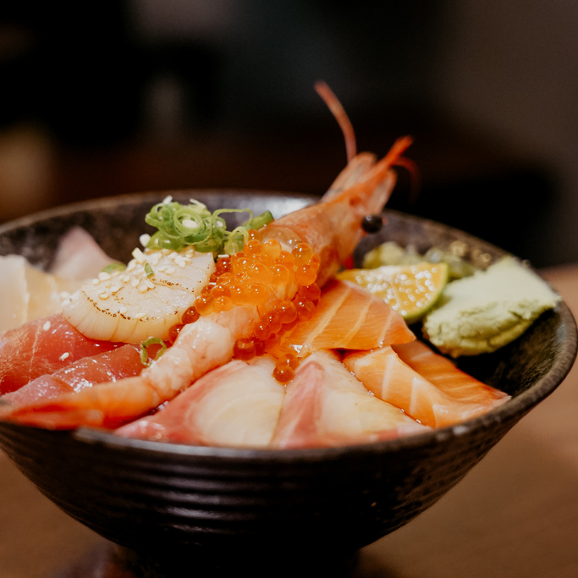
Question: Straight-line distance, the raw shrimp at (238, 321) to the tuna slice at (30, 355) (meters)?
Answer: ~0.06m

Question: Compute the depth of the green vegetable garnish at (198, 228) in camera coordinates. (Unit: meters)
Answer: ~0.29m

Question: What is the distance between the camera and the tuna slice at (30, 355) (meters)?
Answer: ~0.27m

Question: How much is the distance from point (193, 338) to the green vegetable garnish at (198, 228) (meters)?
Answer: ~0.04m

Question: Length of the straight line joining point (104, 327) and point (240, 337) (meters)?
Answer: ~0.04m

Question: Distance of the raw shrimp at (238, 321) from the lens (meters)?
Answer: ~0.27m

Question: Give me the depth of point (193, 338). (Unit: meters)
Answer: ~0.26m

Question: Next: point (213, 426) or point (104, 327), which is closer to the camera?
Answer: point (213, 426)

